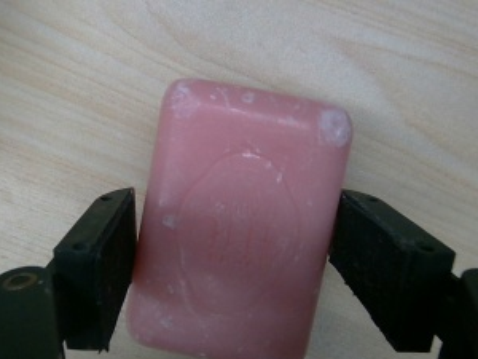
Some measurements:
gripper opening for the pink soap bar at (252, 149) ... 4.6 cm.
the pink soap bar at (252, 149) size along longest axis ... 6.8 cm.
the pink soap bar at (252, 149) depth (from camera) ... 8.2 cm.
